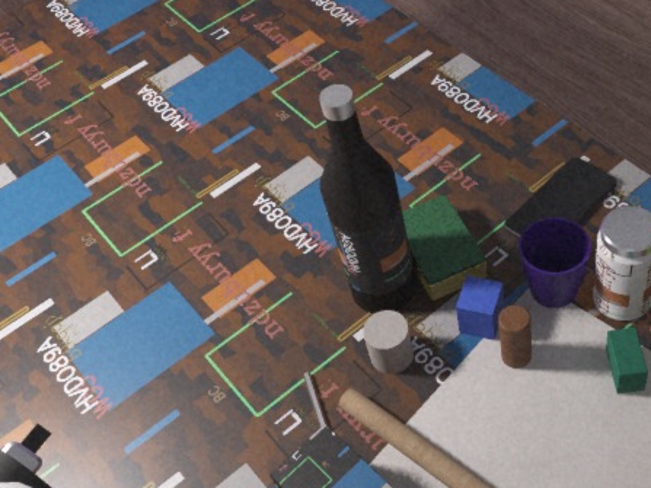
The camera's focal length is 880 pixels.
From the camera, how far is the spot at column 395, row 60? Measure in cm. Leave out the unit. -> 126.4
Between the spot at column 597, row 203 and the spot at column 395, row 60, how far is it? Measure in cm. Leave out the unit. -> 39.0
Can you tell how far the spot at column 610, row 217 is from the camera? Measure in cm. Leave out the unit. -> 86.1
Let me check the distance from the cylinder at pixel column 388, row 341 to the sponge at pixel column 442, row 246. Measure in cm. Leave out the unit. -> 14.4
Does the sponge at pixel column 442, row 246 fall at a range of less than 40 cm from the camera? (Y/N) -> N
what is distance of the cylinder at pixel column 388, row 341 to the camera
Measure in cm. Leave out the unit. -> 91.6
